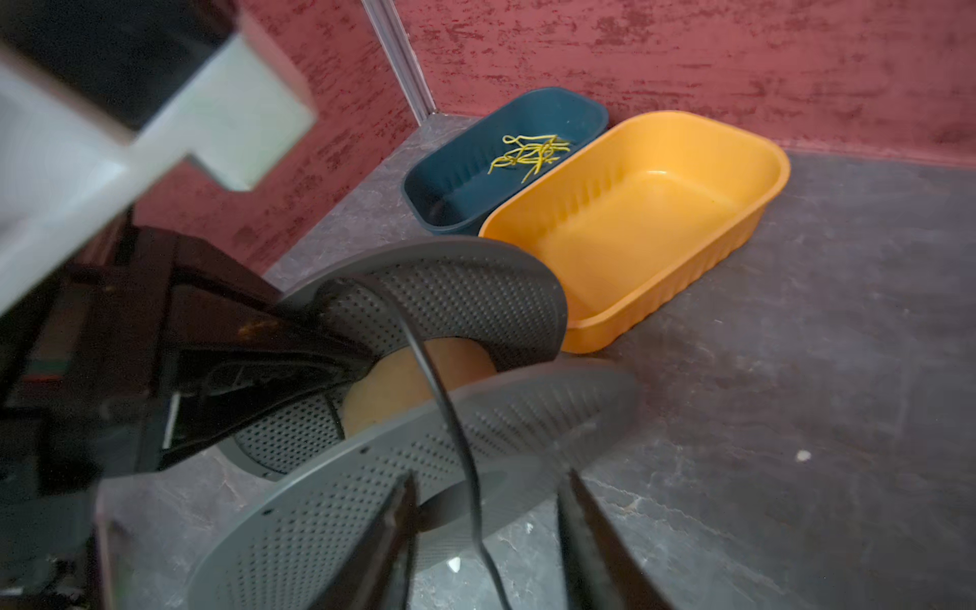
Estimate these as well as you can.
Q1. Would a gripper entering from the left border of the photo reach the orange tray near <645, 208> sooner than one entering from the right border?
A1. no

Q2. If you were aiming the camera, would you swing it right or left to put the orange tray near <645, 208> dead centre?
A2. right

